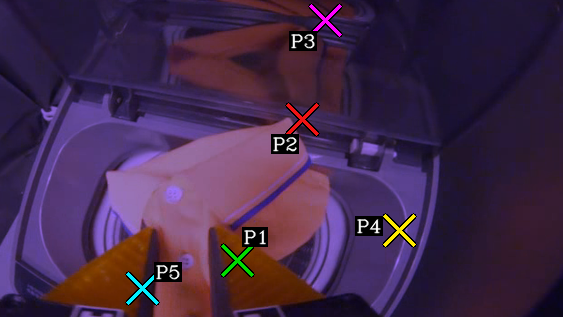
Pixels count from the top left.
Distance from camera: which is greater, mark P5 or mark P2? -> Mark P2
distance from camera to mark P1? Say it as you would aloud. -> Eleven centimetres
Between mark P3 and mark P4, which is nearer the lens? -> Mark P3
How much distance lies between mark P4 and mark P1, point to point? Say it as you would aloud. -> Eighteen centimetres
